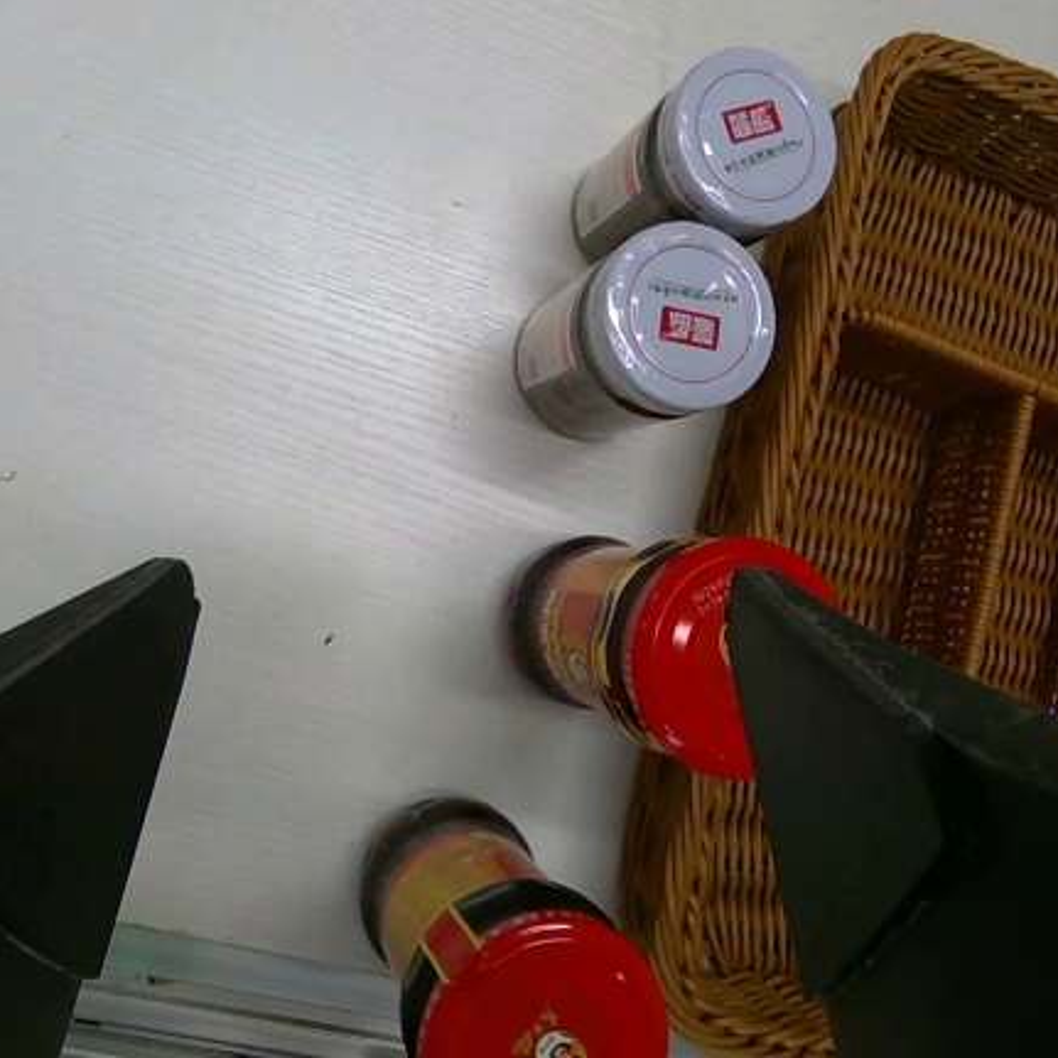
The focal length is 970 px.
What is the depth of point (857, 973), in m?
0.10
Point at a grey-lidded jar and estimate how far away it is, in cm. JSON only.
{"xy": [664, 332], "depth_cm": 30.2}
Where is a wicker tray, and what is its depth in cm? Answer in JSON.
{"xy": [1024, 401], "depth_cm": 38.3}
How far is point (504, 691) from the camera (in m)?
0.38
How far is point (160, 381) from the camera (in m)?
0.35
